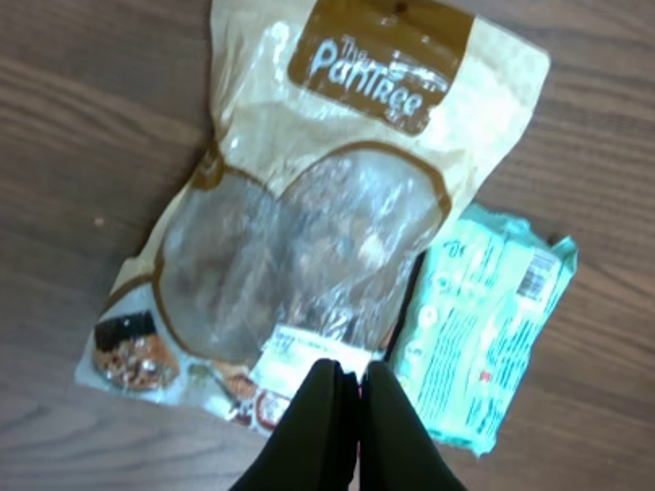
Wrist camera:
### Tell me the horizontal and vertical moves to align the end effector with the Pantree pouch at column 375, row 88. Answer in cm. Count right and down as positive.
(1.1, -1.4)

### How big is the gap between the gripper tips and the teal packet at column 495, row 277, in cm?
18.7

### How far is the Pantree pouch at column 375, row 88 from where the picture was taken, in cm?
23.3

